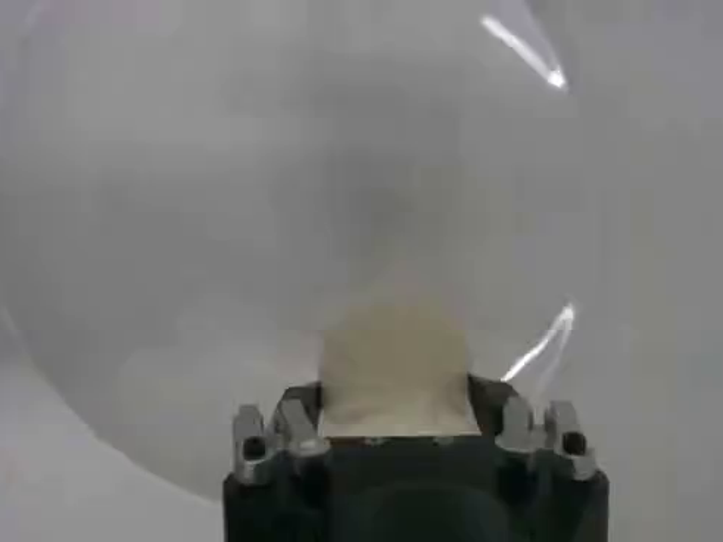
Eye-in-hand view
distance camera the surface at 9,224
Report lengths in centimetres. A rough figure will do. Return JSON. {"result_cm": 22}
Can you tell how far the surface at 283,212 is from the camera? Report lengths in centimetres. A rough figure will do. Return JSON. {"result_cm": 26}
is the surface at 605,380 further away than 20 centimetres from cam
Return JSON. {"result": true}
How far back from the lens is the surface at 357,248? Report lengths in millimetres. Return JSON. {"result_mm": 265}
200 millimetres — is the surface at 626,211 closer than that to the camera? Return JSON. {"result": false}
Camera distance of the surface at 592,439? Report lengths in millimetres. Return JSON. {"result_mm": 306}
